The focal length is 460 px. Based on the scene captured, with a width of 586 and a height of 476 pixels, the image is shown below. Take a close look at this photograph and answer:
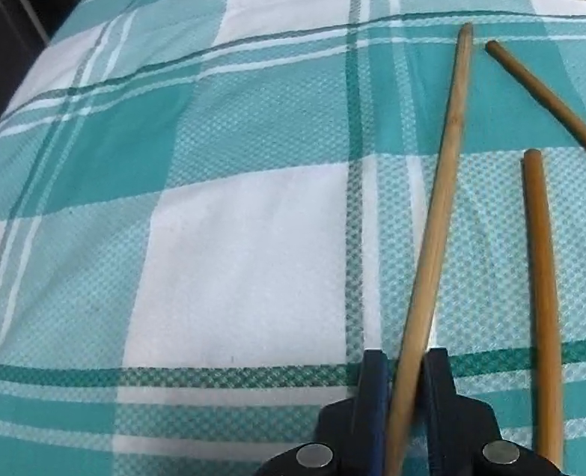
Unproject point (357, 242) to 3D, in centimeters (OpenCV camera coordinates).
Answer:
(2.0, 0.2, 14.7)

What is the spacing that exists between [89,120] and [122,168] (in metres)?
0.058

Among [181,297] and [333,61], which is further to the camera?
[333,61]

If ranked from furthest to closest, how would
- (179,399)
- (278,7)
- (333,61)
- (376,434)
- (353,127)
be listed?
(278,7)
(333,61)
(353,127)
(179,399)
(376,434)

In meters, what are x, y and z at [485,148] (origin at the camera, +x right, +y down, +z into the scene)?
(0.068, -0.033, 0.153)

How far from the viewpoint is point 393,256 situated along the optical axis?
14.0cm

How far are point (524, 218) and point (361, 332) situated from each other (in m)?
0.064

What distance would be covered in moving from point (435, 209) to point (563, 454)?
86 mm

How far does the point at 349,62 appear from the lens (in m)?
0.198

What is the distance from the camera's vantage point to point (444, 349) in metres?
0.115

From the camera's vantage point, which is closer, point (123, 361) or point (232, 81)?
point (123, 361)

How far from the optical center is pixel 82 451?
5.24 inches

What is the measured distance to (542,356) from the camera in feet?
0.356

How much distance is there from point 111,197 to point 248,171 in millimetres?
65

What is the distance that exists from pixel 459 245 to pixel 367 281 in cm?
3.1

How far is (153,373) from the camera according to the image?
0.141 metres

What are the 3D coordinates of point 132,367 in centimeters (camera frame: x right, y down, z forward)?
(-5.5, 4.2, 14.5)

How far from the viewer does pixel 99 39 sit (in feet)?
0.935

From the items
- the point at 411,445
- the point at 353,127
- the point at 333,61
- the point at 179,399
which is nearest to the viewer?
the point at 411,445

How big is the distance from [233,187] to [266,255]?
35 millimetres

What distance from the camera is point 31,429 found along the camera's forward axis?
0.143 metres

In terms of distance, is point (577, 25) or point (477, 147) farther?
point (577, 25)

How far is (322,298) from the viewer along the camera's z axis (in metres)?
0.139
